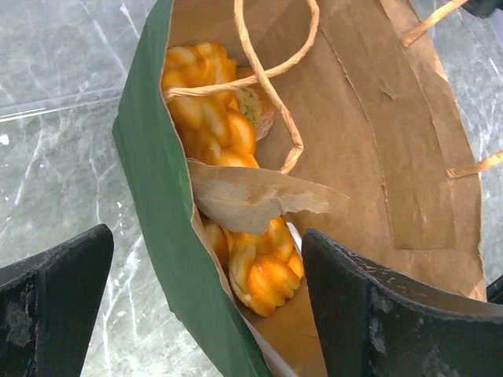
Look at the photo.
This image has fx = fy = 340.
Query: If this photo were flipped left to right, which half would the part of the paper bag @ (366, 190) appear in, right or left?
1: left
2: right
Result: 1
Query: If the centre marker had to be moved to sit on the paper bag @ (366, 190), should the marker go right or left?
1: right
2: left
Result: 1
